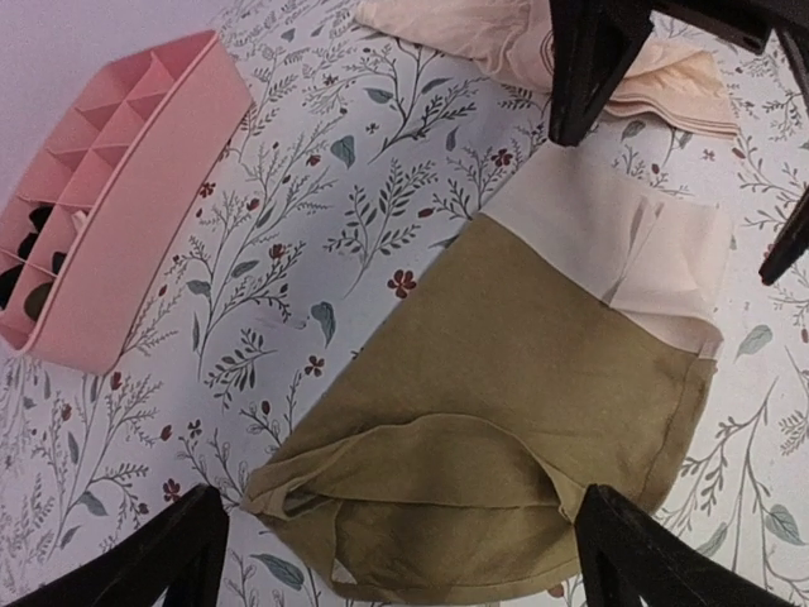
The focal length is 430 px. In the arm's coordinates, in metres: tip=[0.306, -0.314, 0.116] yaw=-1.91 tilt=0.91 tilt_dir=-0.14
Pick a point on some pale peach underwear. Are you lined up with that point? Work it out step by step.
Pale peach underwear: at (673, 81)
Spot straight below the gripper: (458, 500)
Error right in the image ≈ 0.177 m
Error up in the image ≈ 0.251 m
Image right, in the arm's axes = (cos(yaw), sin(yaw)) = (cos(-1.91), sin(-1.91)) = (-0.333, -0.943)
Image up, in the arm's axes = (-sin(yaw), cos(yaw)) = (0.943, -0.333)
Move = error right * image right + error up * image up = 0.177 * (-0.333, -0.943) + 0.251 * (0.943, -0.333) = (0.178, -0.250) m
Target = tip + move = (0.306, -0.314) + (0.178, -0.250) = (0.484, -0.564) m
Length of the move = sqrt(0.178^2 + (-0.250)^2) = 0.307 m
Lined up (within 0.02 m)? 0.307 >= 0.02, so no
